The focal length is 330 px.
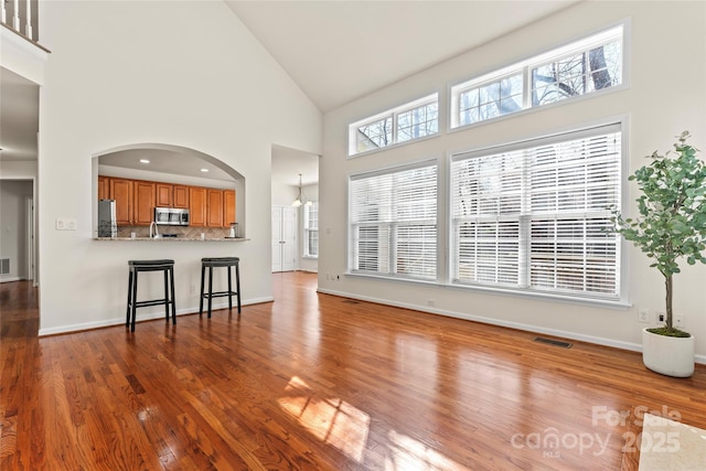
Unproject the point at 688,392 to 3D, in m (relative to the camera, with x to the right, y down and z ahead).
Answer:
(2.34, 1.09, 2.33)

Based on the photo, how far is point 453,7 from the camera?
385 centimetres

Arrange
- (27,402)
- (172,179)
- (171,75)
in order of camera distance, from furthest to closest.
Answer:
(172,179)
(171,75)
(27,402)

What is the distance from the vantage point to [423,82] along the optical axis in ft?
15.9

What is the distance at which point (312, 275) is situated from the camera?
386 inches

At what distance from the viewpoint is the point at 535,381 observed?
8.13ft

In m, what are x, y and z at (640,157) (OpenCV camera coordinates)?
(2.67, -0.73, 3.11)

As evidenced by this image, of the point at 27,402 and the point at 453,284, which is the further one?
the point at 453,284

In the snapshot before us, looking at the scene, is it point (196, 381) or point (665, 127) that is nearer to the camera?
point (196, 381)

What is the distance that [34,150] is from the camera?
6.18 metres

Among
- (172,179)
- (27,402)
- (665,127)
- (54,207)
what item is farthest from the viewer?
(172,179)

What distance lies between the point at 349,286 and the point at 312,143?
2.70 metres

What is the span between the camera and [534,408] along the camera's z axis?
2.08 metres

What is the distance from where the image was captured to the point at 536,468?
5.01 feet

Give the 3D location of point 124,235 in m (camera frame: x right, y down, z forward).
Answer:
(-4.91, 0.00, 7.18)

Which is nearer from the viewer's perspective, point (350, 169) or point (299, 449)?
point (299, 449)

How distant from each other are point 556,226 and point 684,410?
1.95 m

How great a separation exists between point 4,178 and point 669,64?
10.6m

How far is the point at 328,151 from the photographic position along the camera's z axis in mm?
6281

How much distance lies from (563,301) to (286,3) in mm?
5120

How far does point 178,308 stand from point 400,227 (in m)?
3.40

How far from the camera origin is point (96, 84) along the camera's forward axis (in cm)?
388

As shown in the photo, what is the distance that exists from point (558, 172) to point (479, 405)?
2707 millimetres
